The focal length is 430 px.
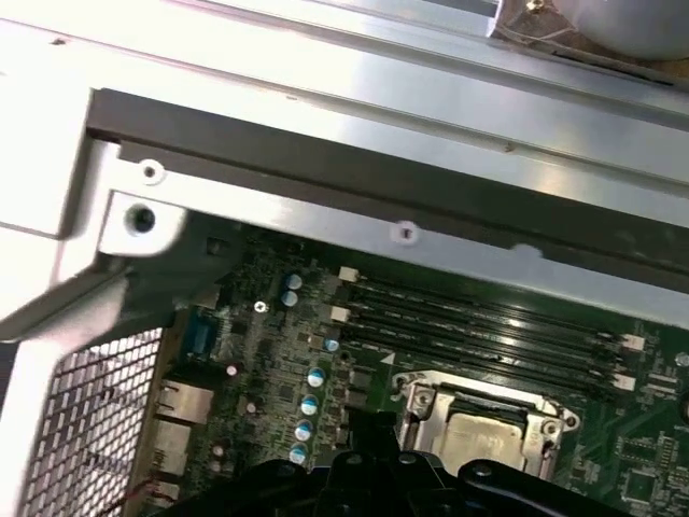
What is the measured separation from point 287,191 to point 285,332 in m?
0.158

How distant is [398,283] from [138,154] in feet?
0.543

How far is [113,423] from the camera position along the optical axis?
0.542ft

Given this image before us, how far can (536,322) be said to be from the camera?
22.7 centimetres

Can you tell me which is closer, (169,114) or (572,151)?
(169,114)

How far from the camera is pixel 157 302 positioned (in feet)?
0.472

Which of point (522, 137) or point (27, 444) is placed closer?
point (27, 444)

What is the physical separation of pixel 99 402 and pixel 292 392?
0.100 metres

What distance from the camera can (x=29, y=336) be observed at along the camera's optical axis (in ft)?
0.314

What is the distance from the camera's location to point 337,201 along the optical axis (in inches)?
3.17

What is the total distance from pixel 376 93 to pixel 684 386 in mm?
237

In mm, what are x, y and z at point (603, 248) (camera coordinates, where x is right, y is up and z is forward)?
(49, 3, 79)

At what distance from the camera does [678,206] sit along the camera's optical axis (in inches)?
10.01

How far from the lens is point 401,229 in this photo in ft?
0.264

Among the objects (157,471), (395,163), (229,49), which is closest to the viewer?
(395,163)

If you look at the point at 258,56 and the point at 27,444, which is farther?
the point at 258,56

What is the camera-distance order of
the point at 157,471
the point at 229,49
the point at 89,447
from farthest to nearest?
1. the point at 229,49
2. the point at 157,471
3. the point at 89,447

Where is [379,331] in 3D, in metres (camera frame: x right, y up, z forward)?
(0.020, -0.036, 0.228)

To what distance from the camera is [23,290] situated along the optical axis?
82mm

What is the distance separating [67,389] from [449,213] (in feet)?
0.409

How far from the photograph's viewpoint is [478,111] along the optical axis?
0.256 m

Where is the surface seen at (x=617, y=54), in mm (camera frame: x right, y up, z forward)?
(161, 122, 247)

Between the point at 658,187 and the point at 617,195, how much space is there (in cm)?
2.6
